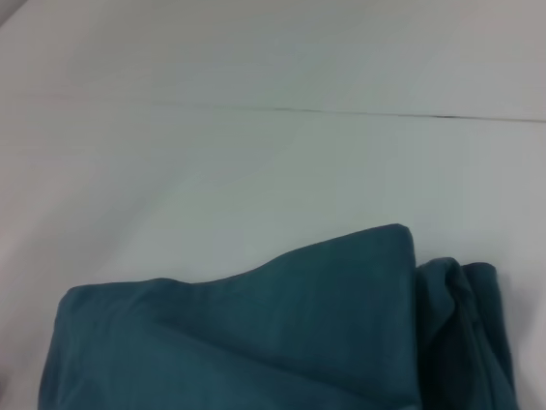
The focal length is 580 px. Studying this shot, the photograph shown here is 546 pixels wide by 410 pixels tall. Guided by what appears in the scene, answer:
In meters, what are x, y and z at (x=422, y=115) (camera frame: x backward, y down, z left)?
(-0.417, -0.063, -0.106)

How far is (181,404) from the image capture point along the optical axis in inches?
12.40

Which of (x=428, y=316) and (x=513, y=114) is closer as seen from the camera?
(x=428, y=316)

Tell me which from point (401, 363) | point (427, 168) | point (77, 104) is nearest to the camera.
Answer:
point (401, 363)

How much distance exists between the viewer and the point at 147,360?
0.335 meters

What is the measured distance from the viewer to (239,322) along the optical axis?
34.3cm

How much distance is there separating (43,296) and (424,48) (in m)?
0.348

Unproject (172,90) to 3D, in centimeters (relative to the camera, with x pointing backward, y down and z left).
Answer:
(-56.9, -11.0, 9.7)

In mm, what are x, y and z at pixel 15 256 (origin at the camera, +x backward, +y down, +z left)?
(-486, 43, 211)

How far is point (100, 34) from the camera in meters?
0.723

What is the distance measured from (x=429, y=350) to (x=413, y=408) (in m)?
0.037

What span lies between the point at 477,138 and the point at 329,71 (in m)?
0.156

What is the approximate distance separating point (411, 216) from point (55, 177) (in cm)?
34.3

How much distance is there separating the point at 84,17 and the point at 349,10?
398 millimetres

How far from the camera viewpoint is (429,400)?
0.919ft

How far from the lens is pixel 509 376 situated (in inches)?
10.78

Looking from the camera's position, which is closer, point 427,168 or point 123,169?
point 427,168

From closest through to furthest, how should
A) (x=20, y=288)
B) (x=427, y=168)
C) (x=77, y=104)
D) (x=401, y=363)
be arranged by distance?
1. (x=401, y=363)
2. (x=427, y=168)
3. (x=20, y=288)
4. (x=77, y=104)

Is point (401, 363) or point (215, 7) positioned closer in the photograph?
point (401, 363)

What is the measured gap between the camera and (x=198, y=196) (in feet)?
1.472

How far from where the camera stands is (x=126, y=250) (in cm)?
43.9

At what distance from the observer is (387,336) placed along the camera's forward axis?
0.302 metres

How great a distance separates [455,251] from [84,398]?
0.748 feet
